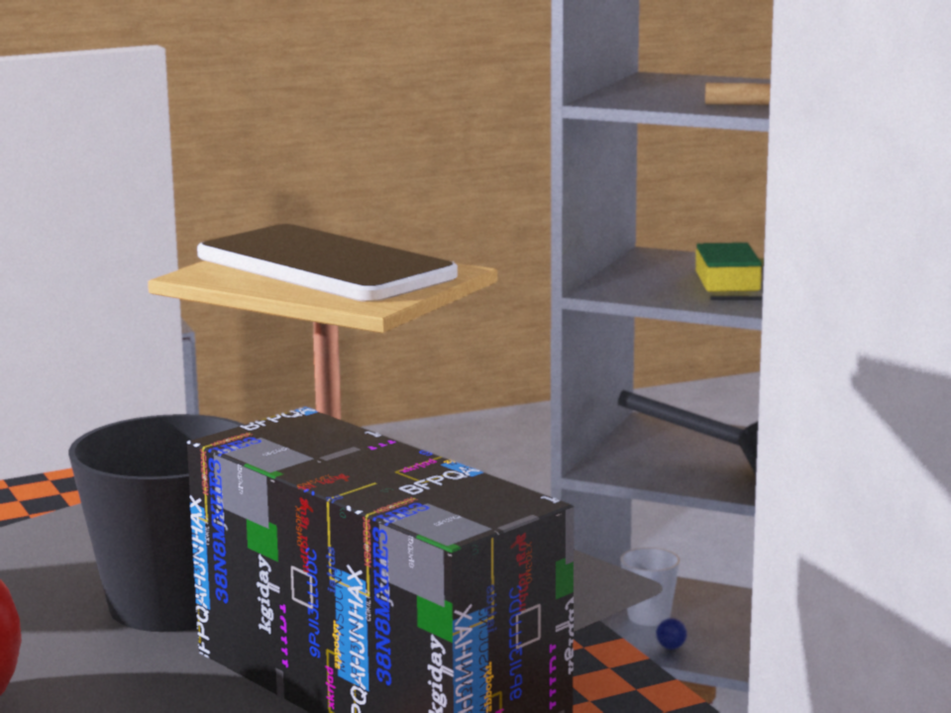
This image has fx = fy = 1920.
The phone at 328,261 vs the box at 377,572, which is nearer the lens? the box
The surface at 538,591 vs the surface at 410,28, which is nearer the lens? the surface at 538,591
The surface at 344,228 vs the cup at 143,515, which is nearer the lens? the cup at 143,515
The surface at 3,603 vs the surface at 108,159, which is nearer the lens? the surface at 3,603
Estimate how far from the lens the surface at 152,525 is. (Unit: cm) Round it. 87 centimeters
Checking: how far is the surface at 309,266 from my camera right now (cm)? Round it. 100 centimeters
Tell me the distance between the cup at 143,515 and the box at 377,572. (Unit: cm) Round it. 16 centimeters
